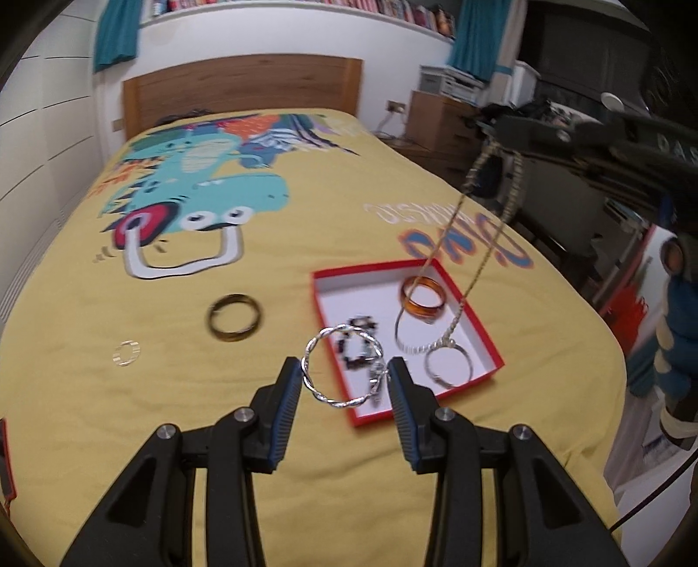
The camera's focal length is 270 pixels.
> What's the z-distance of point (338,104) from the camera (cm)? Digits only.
145.6
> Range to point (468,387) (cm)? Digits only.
29.5
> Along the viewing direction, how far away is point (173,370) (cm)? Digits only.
27.0
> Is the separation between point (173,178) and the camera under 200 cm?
yes
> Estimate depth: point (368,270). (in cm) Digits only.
38.7
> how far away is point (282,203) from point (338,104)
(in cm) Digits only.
138.8
